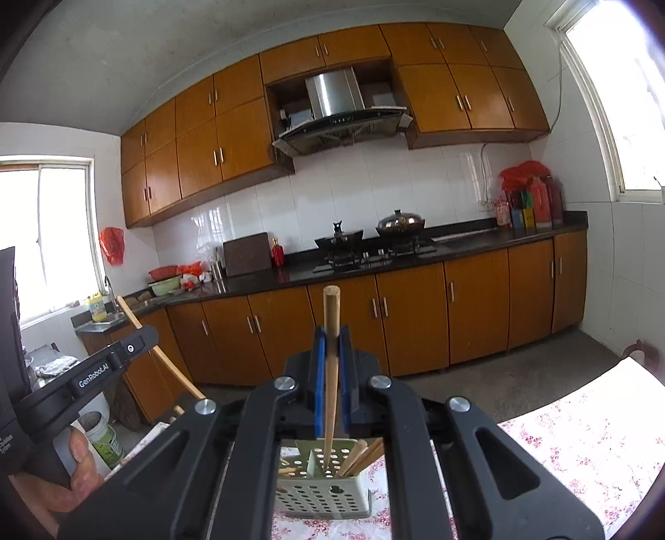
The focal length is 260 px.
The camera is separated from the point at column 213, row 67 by 1.39 metres.
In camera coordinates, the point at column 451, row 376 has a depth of 1.33 metres.
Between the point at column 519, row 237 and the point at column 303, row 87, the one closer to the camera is the point at column 519, row 237.
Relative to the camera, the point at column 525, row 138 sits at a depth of 1.36 metres.
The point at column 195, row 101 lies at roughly 1.45 metres from the camera.
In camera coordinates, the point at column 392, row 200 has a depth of 1.76 metres.
